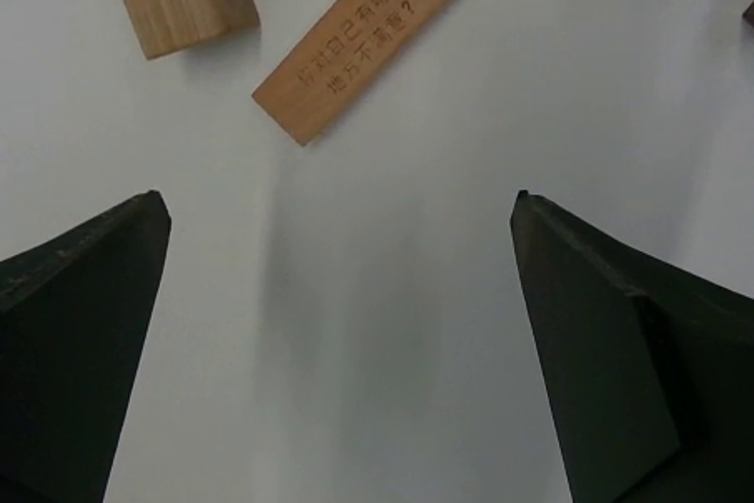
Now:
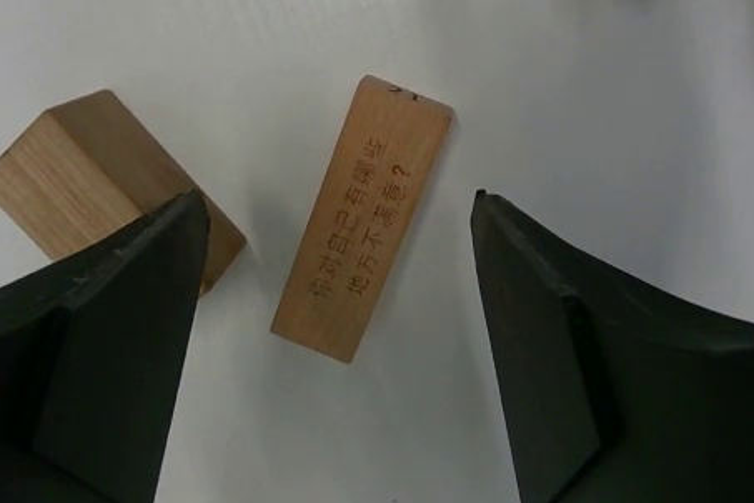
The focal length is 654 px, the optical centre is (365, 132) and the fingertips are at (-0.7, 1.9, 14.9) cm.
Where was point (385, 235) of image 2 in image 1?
[374, 53]
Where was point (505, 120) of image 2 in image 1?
[501, 6]
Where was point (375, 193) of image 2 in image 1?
[381, 16]
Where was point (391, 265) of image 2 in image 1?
[368, 80]
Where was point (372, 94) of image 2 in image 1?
out of view
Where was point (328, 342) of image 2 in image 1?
[294, 122]
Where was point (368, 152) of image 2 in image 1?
out of view
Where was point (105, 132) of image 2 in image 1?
out of view
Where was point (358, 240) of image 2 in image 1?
[352, 49]
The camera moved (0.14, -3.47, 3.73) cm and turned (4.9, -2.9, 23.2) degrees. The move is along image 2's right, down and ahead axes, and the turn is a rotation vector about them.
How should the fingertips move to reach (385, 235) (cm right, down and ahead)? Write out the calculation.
In image 1: (374, 53)
Lens distortion: small
With the camera's turn undone = (374, 53) rotated by (-4.9, 2.9, -23.2) degrees = (386, 104)
Disparity in y = 104 − 235 = -131 px
Pixels from centre = 104 − 132 = -28 px
Depth = (focal length × move down − pixels from centre × move ahead) ÷ disparity = (654 × (-3.47) − (-28) × 3.73) ÷ (-131) = (-2269.38 − (-104.44)) ÷ (-131) = -2164.94 ÷ (-131) = 16.5 cm
Right of the camera = (x − centre x) × depth ÷ focal length = (385 − 365) × 16.5 ÷ 654 = 0.5 cm
Down from the camera = (y − centre y) × depth ÷ focal length = (235 − 132) × 16.5 ÷ 654 = 2.6 cm
From the fingertips = (right, down, depth) − fingertips = (0.5, 2.6, 16.5) − (-0.7, 1.9, 14.9) = (1.2, 0.7, 1.6) cm
Between the fingers? maybe
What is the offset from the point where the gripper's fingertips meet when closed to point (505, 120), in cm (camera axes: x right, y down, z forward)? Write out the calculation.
In image 1: (501, 6)
Lens distortion: small
With the camera's turn undone = (501, 6) rotated by (-4.9, 2.9, -23.2) degrees = (483, 11)
Disparity in y = 11 − 120 = -109 px
Pixels from centre = 11 − 132 = -121 px
Depth = (focal length × move down − pixels from centre × move ahead) ÷ disparity = (654 × (-3.47) − (-121) × 3.73) ÷ (-109) = (-2269.38 − (-451.33)) ÷ (-109) = -1818.05 ÷ (-109) = 16.7 cm
Right of the camera = (x − centre x) × depth ÷ focal length = (505 − 365) × 16.7 ÷ 654 = 3.6 cm
Down from the camera = (y − centre y) × depth ÷ focal length = (120 − 132) × 16.7 ÷ 654 = -0.3 cm
From the fingertips = (right, down, depth) − fingertips = (3.6, -0.3, 16.7) − (-0.7, 1.9, 14.9) = (4.3, -2.2, 1.8) cm
Between the fingers? no
